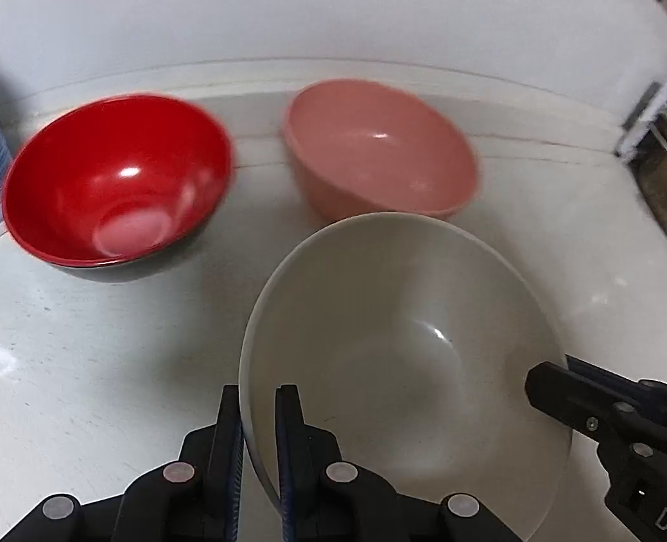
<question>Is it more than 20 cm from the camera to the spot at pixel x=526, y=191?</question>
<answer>Yes.</answer>
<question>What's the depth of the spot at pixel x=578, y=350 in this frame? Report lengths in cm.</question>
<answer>24.5 cm.</answer>
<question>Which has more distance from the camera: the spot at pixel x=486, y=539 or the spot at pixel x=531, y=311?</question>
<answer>The spot at pixel x=531, y=311.</answer>
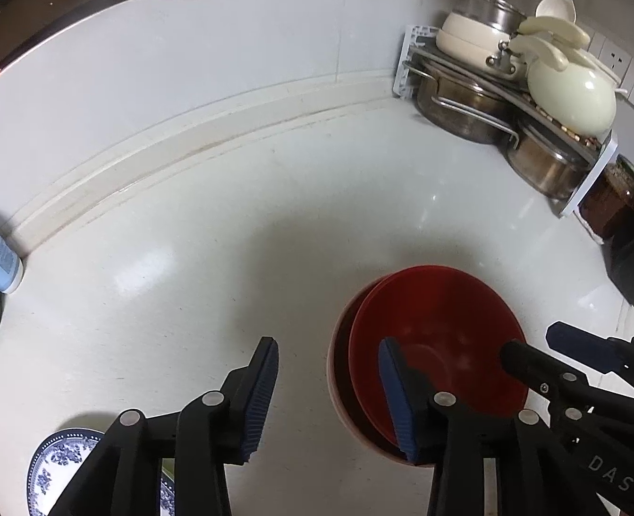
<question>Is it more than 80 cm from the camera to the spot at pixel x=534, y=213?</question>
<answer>No.</answer>
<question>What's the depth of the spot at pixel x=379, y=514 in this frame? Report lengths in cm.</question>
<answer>14.1 cm.</answer>
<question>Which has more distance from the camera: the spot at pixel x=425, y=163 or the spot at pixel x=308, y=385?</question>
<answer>The spot at pixel x=425, y=163.</answer>
